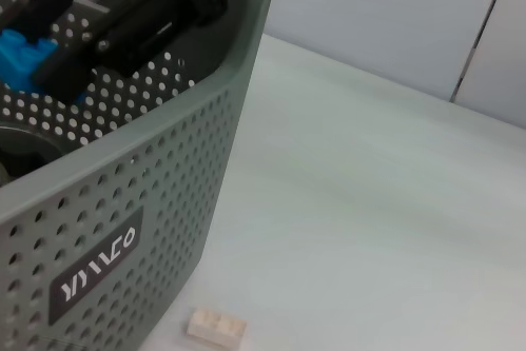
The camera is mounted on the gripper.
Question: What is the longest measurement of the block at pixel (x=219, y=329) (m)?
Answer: The longest measurement of the block at pixel (x=219, y=329) is around 0.030 meters.

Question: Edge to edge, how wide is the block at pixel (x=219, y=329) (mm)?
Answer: From the image, the width of the block at pixel (x=219, y=329) is estimated at 17 millimeters.

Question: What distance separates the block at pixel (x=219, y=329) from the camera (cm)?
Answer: The distance from the camera to the block at pixel (x=219, y=329) is 35.9 centimeters.

